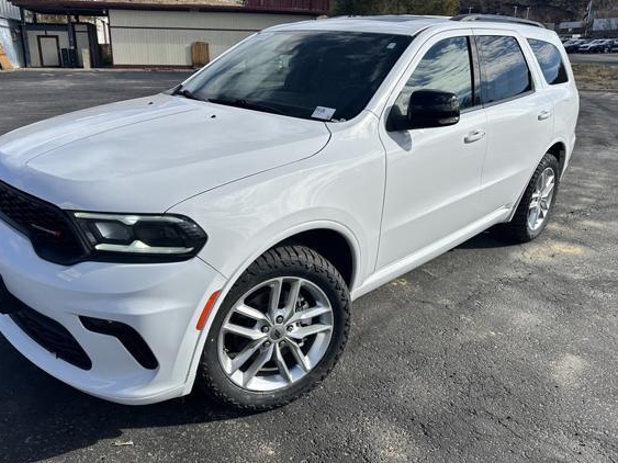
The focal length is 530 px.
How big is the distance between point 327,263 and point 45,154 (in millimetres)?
1420

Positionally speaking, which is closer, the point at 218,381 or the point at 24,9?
the point at 218,381

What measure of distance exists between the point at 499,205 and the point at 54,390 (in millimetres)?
3299

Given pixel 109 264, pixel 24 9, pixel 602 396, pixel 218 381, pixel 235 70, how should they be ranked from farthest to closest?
pixel 24 9, pixel 235 70, pixel 602 396, pixel 218 381, pixel 109 264

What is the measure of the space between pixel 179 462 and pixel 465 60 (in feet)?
9.72

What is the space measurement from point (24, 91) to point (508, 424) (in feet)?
61.6

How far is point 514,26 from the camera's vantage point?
4.25 m

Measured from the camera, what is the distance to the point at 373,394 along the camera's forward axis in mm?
2751

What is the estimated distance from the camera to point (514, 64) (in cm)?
409

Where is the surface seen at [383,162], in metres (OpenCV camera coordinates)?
(0.39, -0.36, 2.76)

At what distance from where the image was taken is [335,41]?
11.2 ft

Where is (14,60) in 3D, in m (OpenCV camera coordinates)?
(-18.71, -10.85, 32.59)

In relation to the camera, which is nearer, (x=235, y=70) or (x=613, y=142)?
(x=235, y=70)

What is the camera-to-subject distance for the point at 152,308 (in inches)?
77.5

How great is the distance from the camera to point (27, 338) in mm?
2365

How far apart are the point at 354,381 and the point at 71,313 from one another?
1.51 meters

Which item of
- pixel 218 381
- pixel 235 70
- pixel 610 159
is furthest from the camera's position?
pixel 610 159

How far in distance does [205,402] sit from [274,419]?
0.36 meters

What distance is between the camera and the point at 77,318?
2011 mm

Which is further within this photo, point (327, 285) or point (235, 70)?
point (235, 70)

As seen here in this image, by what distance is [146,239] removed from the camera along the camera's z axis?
2007 millimetres

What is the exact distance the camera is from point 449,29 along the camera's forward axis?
3.41 m

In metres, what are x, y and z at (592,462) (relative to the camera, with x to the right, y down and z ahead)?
(1.24, 1.01, 2.36)
